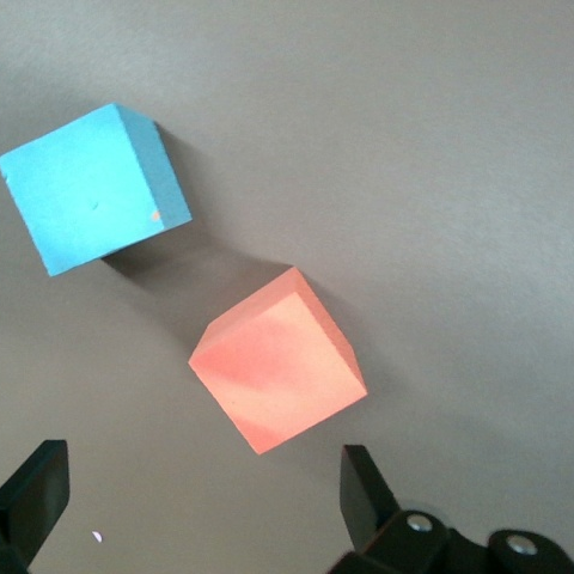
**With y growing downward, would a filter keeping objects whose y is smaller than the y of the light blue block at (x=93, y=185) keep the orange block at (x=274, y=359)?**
no

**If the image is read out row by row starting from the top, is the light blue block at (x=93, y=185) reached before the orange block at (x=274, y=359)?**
yes

